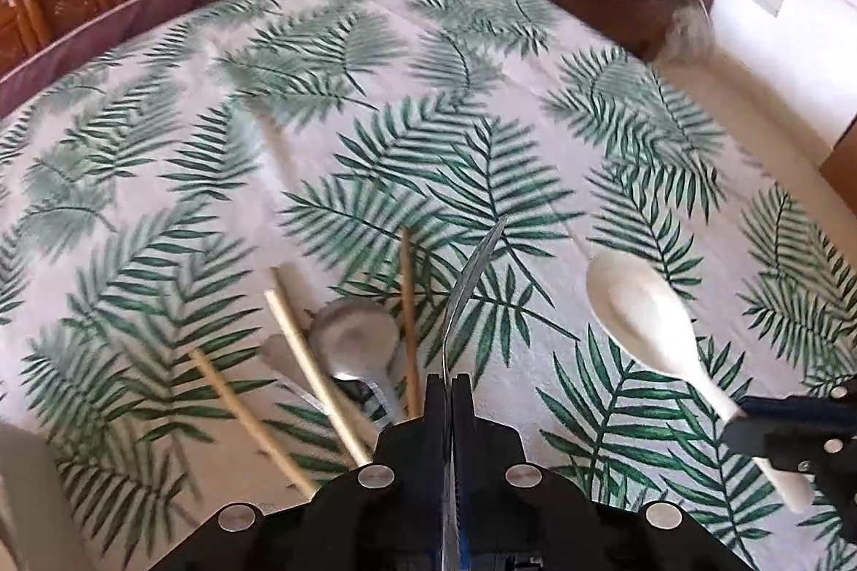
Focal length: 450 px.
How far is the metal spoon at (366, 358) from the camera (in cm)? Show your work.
True span ≈ 3.5 cm
Endpoints: (350, 380), (394, 322)
Apparent span = √((394 − 350)² + (380 − 322)²) = 73 px
Depth = focal length × true span / apparent span = 450 × 3.5 / 73 = 21.6 cm
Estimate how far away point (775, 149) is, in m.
1.179
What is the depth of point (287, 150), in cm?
28.1
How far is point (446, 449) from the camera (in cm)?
9.4
